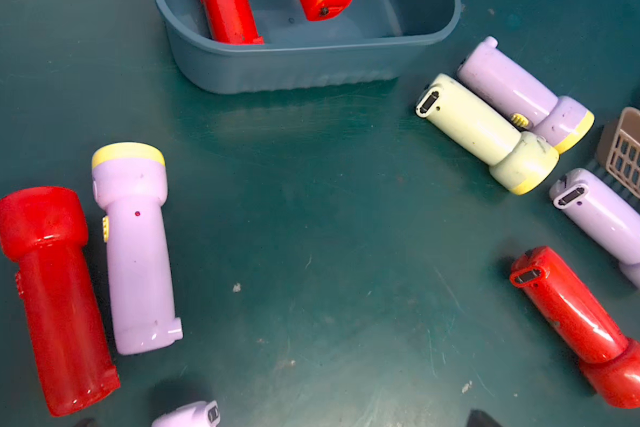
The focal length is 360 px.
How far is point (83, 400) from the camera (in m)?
0.190
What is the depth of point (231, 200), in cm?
27.0
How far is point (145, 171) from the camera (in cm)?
21.9
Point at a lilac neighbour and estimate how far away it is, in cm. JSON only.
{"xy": [520, 89], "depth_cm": 32.7}
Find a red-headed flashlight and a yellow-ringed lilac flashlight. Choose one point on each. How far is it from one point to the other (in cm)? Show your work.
Red-headed flashlight: at (55, 303), depth ≈ 19.5 cm
Yellow-ringed lilac flashlight: at (137, 252), depth ≈ 21.0 cm
Gap in the image plane ≈ 4.5 cm
Depth gap = 21.0 − 19.5 = 1.5 cm
Straight-line distance = √(gap in the image plane² + depth gap²) = √(4.5² + 1.5²) = 4.7 cm
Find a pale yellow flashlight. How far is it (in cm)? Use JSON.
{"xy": [481, 134], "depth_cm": 30.7}
